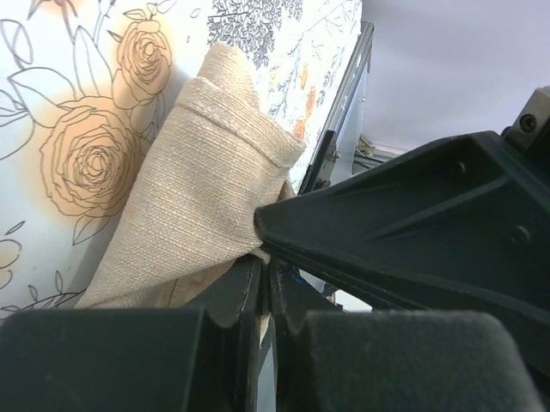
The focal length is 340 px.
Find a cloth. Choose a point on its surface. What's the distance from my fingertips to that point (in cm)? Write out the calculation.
Where the fingertips would meet: at (265, 249), depth ~ 14.9 cm
Cloth: at (218, 162), depth ~ 10.7 cm
Ahead = object depth - fingertip depth = 10.7 - 14.9 = -4.2 cm
Right of the fingertips ~ -1.4 cm
Down from the fingertips ~ -3.3 cm
Total distance = sqrt(ahead**2 + right**2 + down**2) = sqrt((-4.2)**2 + (-1.4)**2 + (-3.3)**2) = 5.5 cm
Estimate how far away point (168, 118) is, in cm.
11.1
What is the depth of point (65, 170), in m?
0.102
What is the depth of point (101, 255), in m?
0.124
